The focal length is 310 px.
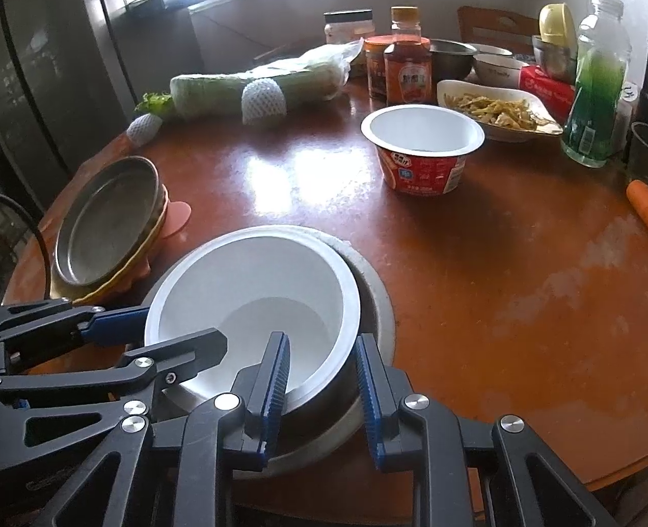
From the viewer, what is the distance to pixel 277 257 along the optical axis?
7.04 inches

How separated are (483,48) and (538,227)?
0.546 m

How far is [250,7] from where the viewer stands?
102.4cm

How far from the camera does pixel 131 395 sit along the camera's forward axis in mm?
84

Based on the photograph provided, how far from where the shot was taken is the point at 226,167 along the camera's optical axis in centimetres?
34.8

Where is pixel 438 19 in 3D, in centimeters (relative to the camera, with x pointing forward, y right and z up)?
(98.9, 49.6, 105.7)

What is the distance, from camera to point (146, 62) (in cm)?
82.7

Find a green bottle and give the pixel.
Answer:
[593, 89]

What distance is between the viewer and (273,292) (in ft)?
0.627

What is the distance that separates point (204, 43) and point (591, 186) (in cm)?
155.8

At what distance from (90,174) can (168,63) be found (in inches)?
32.50

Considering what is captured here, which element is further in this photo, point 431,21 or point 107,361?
point 431,21

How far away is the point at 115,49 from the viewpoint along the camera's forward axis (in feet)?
2.179

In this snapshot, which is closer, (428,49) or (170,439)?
(170,439)

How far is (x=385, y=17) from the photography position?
1.029 metres

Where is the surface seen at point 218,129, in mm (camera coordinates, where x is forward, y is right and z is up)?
(436, -164, 207)

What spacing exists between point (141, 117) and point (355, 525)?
60.7cm

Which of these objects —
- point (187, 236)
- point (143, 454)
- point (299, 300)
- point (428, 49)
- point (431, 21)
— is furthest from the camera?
point (431, 21)
